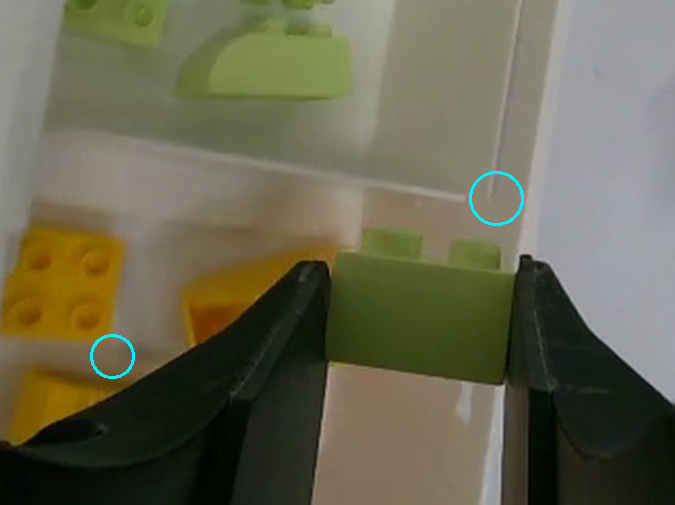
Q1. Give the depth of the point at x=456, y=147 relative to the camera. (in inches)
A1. The depth is 10.4in.

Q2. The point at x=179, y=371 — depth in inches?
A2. About 3.7in from the camera.

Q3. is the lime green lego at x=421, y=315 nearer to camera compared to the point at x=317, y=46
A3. Yes

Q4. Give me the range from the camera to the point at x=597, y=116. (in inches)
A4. That's 14.5in.

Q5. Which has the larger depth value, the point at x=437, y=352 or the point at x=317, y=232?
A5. The point at x=317, y=232 is further away.

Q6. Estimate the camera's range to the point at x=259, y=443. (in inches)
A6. 2.8in.

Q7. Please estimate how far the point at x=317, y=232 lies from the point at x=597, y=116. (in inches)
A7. Roughly 6.0in.

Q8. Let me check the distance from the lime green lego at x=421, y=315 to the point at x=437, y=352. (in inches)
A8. About 0.6in, straight-line.

